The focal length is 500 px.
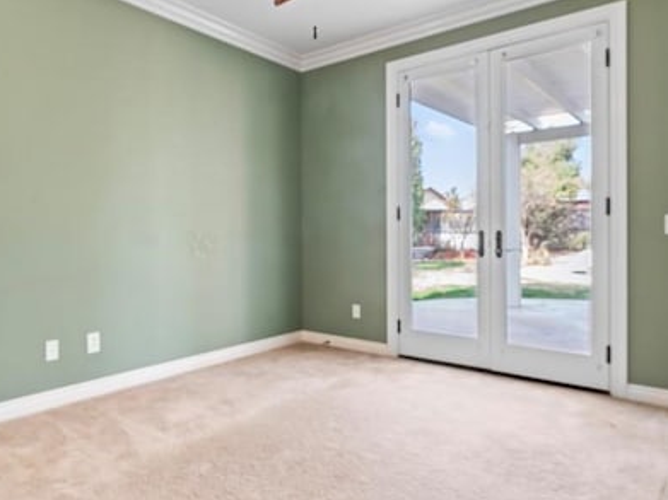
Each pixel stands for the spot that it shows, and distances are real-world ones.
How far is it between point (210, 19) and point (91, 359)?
2667 mm

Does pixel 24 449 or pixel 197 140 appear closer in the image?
pixel 24 449

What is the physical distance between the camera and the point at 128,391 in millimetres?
3201

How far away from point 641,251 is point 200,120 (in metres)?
3.16

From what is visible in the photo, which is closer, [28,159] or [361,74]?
[28,159]

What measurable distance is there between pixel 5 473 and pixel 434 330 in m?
3.10

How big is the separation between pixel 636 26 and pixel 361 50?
2.00m

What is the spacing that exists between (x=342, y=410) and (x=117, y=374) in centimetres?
152

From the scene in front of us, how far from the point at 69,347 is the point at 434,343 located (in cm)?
273

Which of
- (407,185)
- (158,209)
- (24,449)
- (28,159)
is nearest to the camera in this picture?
(24,449)

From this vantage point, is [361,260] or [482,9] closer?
[482,9]

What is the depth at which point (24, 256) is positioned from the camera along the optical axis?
2.73m

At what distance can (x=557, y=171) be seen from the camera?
359 cm

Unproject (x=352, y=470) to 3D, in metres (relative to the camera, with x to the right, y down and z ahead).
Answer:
(0.07, 0.97, 2.23)

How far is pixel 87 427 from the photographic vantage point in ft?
8.45

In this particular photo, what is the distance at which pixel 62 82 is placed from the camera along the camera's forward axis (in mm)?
2905

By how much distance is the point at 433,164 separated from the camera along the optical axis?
4.15m

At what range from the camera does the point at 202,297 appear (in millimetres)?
3892

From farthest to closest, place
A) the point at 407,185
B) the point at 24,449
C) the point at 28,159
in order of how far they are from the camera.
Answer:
the point at 407,185, the point at 28,159, the point at 24,449

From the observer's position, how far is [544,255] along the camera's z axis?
3.65 m

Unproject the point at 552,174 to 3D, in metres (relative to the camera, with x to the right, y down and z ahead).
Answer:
(1.47, -0.51, 3.61)

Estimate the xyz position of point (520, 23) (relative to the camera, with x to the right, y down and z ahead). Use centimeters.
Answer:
(130, -162, 374)

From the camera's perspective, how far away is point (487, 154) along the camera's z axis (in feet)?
12.7
